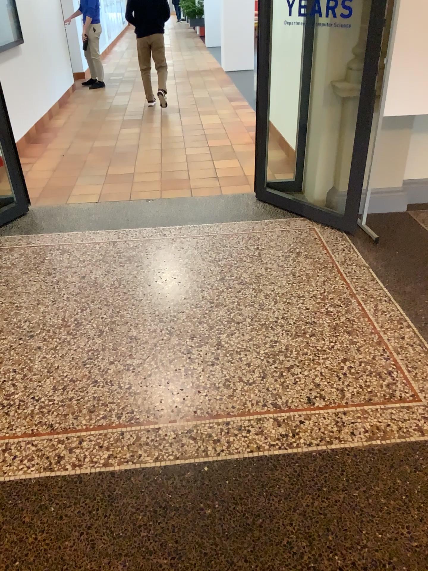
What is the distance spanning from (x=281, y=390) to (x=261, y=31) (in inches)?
94.5

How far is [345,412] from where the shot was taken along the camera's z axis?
6.11 feet

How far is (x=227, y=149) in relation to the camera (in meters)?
4.90

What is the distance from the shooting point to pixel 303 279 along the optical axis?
274 cm

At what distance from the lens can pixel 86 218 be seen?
3557 millimetres

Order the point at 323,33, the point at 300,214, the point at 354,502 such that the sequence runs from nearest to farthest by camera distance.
the point at 354,502, the point at 323,33, the point at 300,214

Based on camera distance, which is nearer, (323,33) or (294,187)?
(323,33)

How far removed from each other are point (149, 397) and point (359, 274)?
1462 mm

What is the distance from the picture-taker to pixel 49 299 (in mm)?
2625

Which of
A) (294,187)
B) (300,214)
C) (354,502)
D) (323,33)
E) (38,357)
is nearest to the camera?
(354,502)

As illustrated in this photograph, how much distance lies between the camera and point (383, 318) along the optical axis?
7.80ft

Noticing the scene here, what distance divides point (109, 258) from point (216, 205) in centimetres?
107

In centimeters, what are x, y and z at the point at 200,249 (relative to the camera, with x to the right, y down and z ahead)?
(-8, -19, 308)

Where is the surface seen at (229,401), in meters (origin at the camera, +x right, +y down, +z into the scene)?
(0.07, 0.50, 1.94)

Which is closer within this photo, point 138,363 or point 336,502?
point 336,502

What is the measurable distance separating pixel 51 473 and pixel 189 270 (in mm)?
1471

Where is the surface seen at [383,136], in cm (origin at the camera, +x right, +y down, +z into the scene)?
(117, -99, 326)

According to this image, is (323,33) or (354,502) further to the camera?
(323,33)

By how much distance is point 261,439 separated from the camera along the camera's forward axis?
5.79ft

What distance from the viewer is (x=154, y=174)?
4.34 m

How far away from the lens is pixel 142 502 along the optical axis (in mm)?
1553

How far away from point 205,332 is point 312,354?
525 mm

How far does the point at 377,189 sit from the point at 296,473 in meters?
2.41
